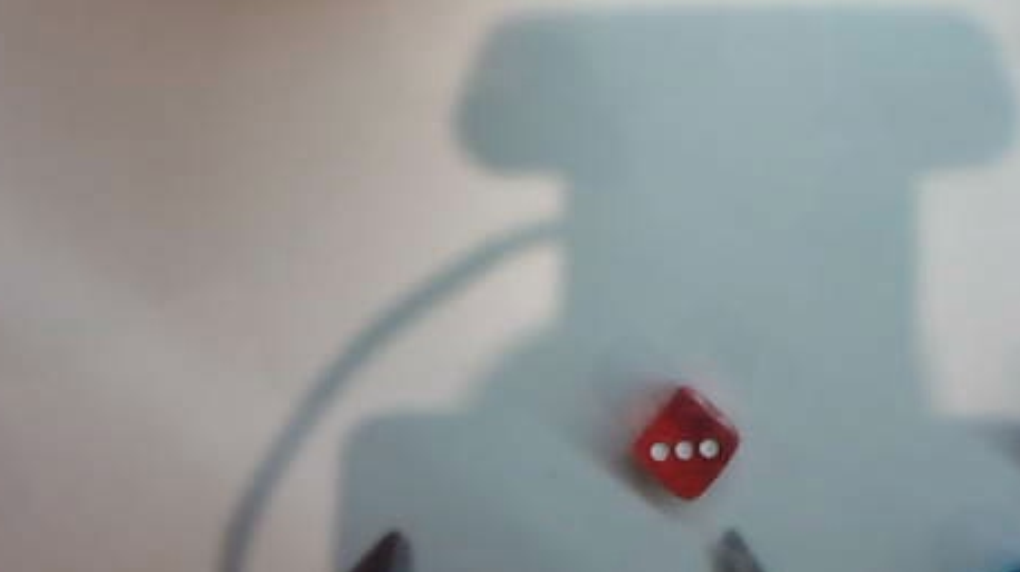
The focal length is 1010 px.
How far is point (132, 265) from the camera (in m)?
0.163
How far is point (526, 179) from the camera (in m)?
0.162
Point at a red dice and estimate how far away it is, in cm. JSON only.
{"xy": [687, 446], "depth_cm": 14.7}
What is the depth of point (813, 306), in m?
0.158
